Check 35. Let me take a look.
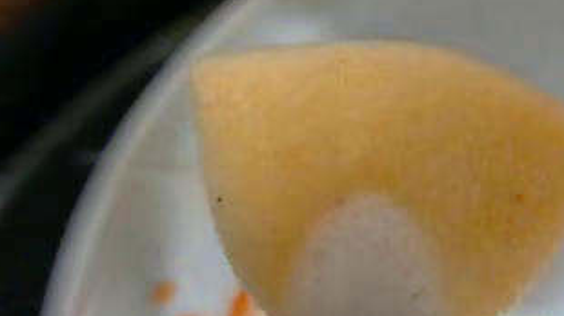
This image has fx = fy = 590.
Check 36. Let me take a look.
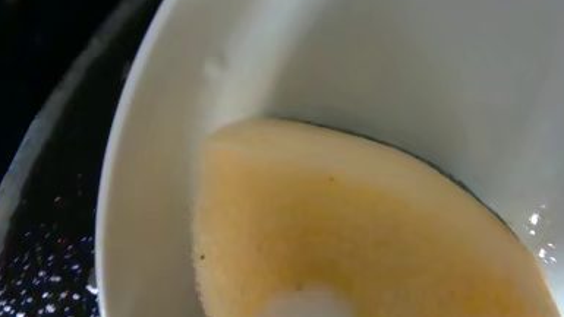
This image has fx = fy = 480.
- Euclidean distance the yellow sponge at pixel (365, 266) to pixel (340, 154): 0.9 inches
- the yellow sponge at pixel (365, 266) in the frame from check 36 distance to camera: 3.7 inches
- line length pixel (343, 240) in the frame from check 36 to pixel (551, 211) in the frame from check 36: 1.9 inches
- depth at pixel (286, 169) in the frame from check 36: 3.7 inches
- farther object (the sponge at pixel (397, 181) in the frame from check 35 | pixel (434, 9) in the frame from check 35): Pixel (434, 9) in the frame from check 35
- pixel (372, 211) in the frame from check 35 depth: 3.5 inches
